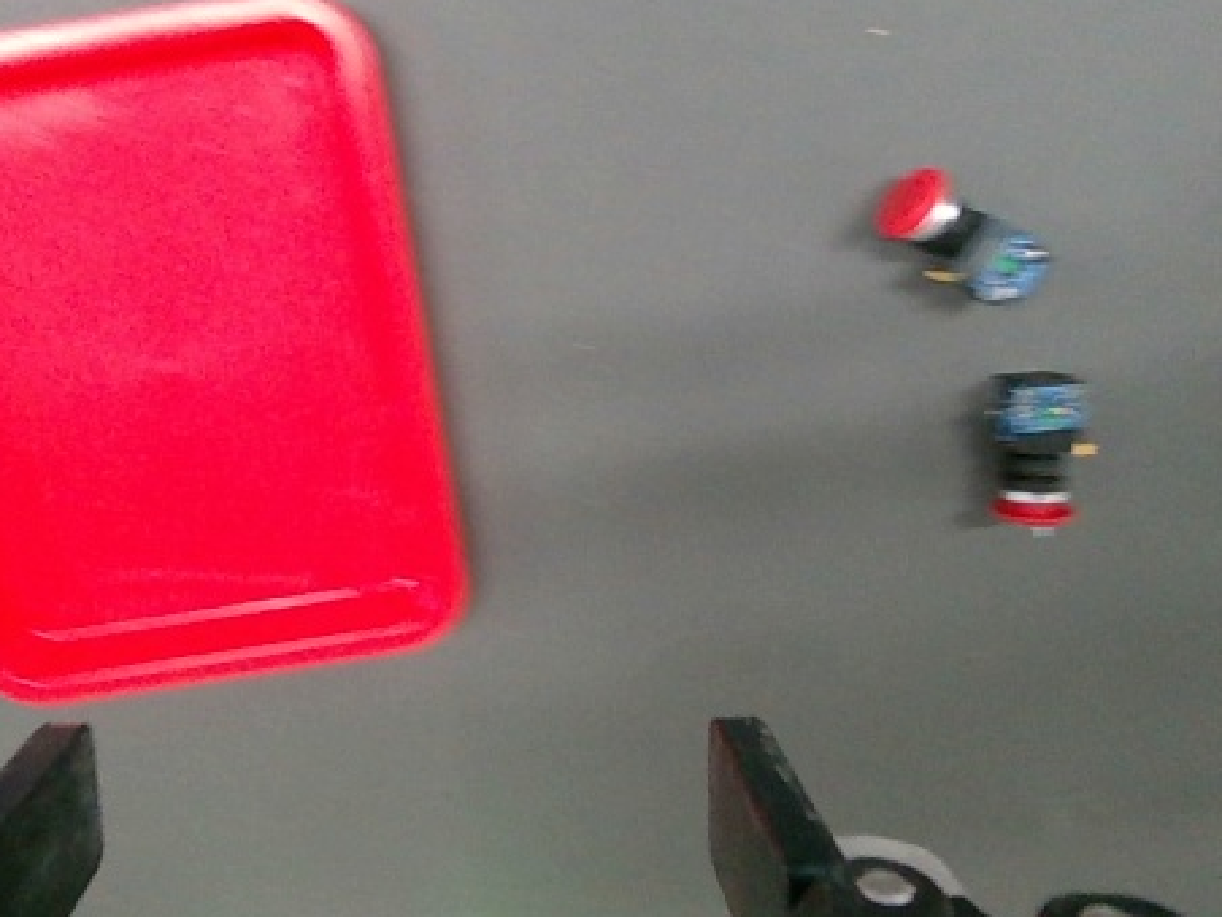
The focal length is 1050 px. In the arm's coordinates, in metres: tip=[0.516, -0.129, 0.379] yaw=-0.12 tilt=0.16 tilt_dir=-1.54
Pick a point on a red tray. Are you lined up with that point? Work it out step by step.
Red tray: pixel (120, 247)
Going straight down, the gripper lands at: (434, 335)
Gap right in the image ≈ -0.153 m
Gap up in the image ≈ 0.049 m
Image right, in the arm's axes = (cos(yaw), sin(yaw)) = (cos(-0.12), sin(-0.12)) = (0.993, -0.120)
Image up, in the arm's axes = (-sin(yaw), cos(yaw)) = (0.120, 0.993)
Move = gap right × image right + gap up × image up = -0.153 × (0.993, -0.120) + 0.049 × (0.120, 0.993) = (-0.146, 0.067) m
Target = tip + move = (0.516, -0.129) + (-0.146, 0.067) = (0.370, -0.062) m
Distance to move = √((-0.146)² + 0.067²) = 0.161 m
Lined up (within 0.02 m)? 0.161 ≥ 0.02, so no
